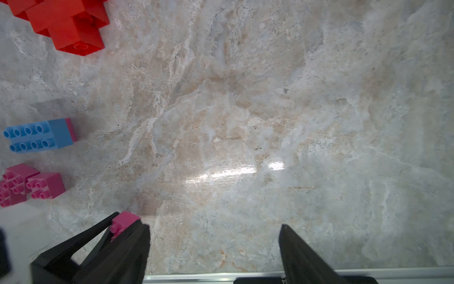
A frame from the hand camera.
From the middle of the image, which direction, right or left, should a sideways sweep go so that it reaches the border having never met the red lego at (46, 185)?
Right
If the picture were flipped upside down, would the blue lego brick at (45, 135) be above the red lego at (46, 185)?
No
